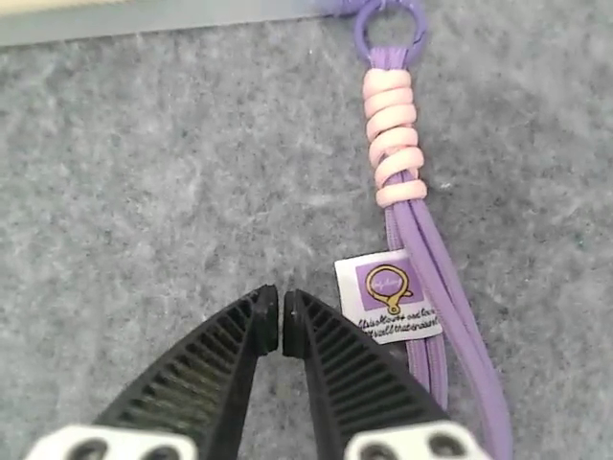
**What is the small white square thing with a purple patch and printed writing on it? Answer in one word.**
Tag

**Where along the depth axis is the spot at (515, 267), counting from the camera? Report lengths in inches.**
Depth: 5.8 inches.

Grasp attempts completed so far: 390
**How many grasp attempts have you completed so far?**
I have completed 390 grasp attempts so far.

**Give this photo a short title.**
Purple cord strap below gripper

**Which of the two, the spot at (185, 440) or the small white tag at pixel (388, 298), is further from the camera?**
The small white tag at pixel (388, 298) is further.

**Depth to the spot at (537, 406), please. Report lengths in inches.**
Roughly 5.6 inches from the viewpoint.

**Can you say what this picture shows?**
A purple cord strap with a pink wrapped section and a small white label lies on a speckled grey surface, with your black ridged gripper fingers in front of it.

